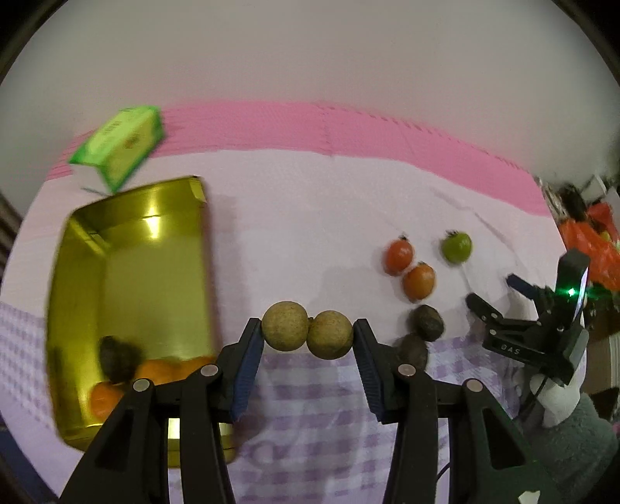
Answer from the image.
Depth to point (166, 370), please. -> 14.2 cm.
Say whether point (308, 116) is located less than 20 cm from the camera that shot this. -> No.
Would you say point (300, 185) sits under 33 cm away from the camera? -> Yes.
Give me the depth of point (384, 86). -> 32.0 cm.
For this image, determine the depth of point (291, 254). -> 22.7 cm.
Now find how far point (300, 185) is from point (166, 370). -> 23.2 cm.
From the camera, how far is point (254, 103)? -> 34.2 cm.
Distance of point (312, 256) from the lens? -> 22.9 cm.
